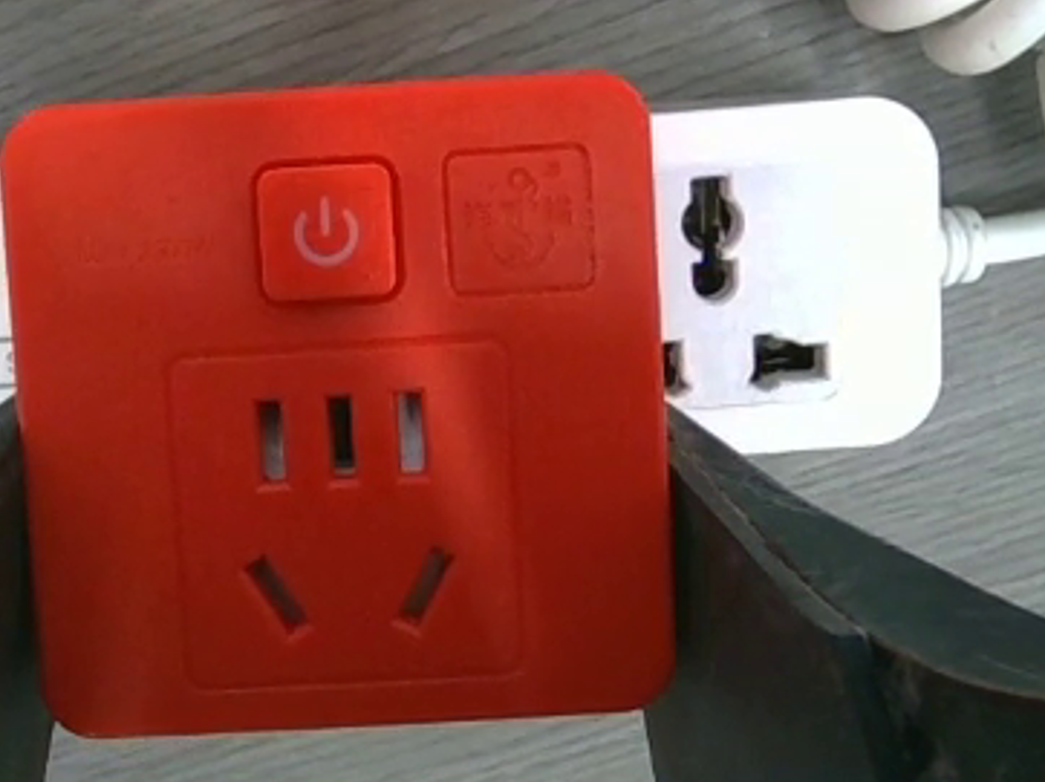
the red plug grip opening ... 58mm
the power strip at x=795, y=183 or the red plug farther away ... The power strip
